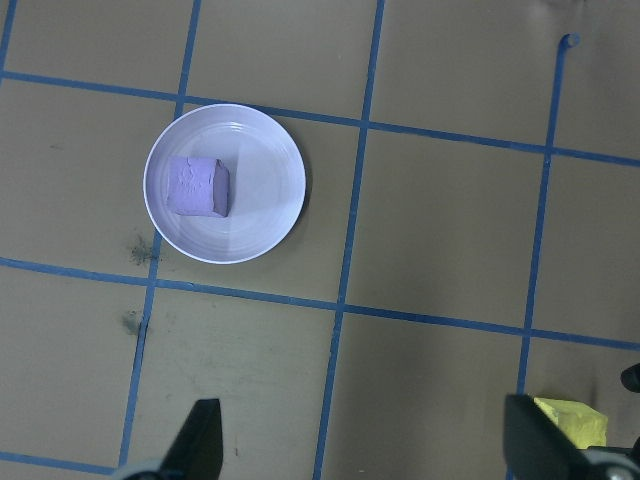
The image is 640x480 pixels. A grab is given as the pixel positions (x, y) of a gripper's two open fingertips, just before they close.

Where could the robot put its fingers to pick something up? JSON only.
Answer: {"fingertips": [[177, 218], [223, 159]]}

